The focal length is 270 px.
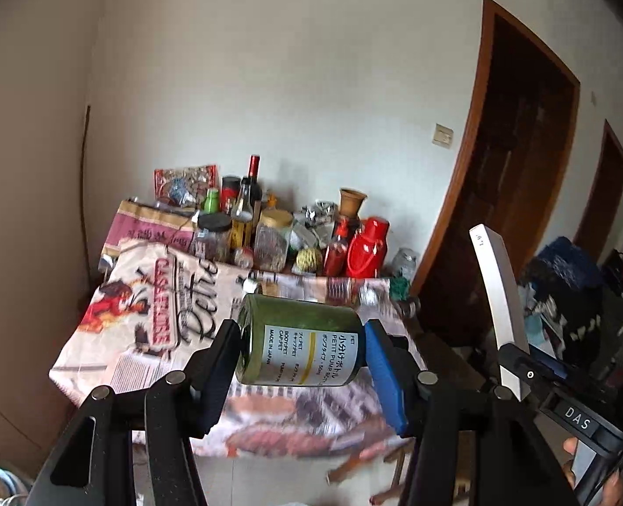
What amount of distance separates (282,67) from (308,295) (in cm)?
69.2

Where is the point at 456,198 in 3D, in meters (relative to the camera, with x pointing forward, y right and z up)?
(1.009, 0.614, 0.231)

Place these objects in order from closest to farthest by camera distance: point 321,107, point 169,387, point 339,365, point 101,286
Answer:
point 169,387, point 339,365, point 101,286, point 321,107

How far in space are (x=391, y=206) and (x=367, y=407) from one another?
2.527 feet

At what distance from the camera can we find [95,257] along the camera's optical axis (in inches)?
34.11

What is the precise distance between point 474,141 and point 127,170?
1322 millimetres

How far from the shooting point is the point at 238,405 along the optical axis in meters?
0.37

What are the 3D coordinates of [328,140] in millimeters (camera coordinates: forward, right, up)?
(843, 57, 372)

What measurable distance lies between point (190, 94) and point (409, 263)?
3.327ft

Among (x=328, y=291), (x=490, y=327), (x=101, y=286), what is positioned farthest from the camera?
(x=490, y=327)

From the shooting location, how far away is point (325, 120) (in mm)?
806

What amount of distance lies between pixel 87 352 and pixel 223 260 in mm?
411

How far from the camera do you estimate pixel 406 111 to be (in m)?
0.82

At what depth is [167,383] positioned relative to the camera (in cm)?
6.7

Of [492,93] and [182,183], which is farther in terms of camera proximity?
[492,93]

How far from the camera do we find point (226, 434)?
350mm

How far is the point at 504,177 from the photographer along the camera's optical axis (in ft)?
4.47

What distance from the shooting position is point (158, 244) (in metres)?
0.59

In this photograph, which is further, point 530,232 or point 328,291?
point 530,232

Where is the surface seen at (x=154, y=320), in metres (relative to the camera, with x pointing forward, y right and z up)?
(0.482, -0.326, -0.139)

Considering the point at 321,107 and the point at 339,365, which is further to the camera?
the point at 321,107

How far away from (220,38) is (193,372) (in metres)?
0.91

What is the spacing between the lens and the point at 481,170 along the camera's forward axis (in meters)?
1.52
